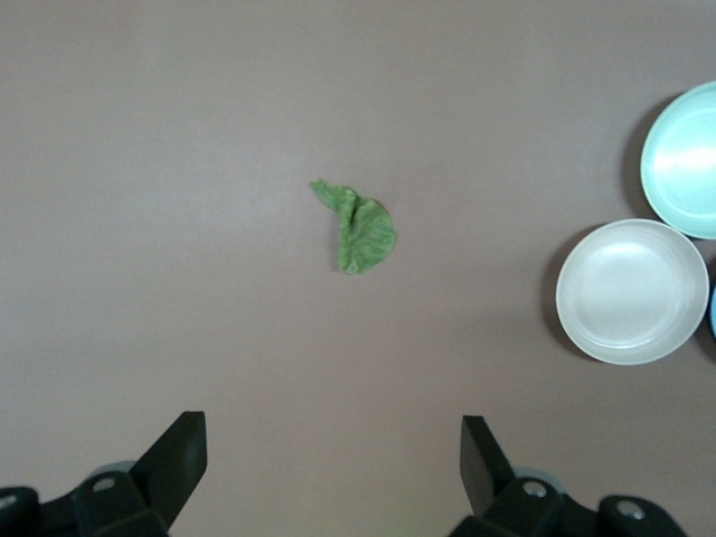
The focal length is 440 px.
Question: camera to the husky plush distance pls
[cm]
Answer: can't see any husky plush

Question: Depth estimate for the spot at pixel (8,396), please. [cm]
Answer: 67.3

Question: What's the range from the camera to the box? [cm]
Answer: box not found

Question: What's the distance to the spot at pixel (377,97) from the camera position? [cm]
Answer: 58.6

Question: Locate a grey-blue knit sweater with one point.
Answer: no grey-blue knit sweater in this image

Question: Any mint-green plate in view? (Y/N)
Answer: Y

